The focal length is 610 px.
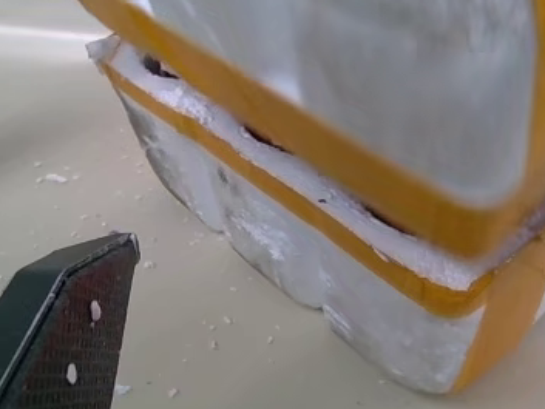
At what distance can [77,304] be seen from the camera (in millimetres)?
77

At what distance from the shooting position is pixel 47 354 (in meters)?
0.067

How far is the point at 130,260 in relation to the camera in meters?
0.100

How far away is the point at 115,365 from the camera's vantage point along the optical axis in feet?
0.296

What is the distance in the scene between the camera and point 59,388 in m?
0.070

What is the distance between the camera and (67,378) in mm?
72

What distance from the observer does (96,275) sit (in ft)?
0.278

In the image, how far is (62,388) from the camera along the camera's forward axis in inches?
2.78
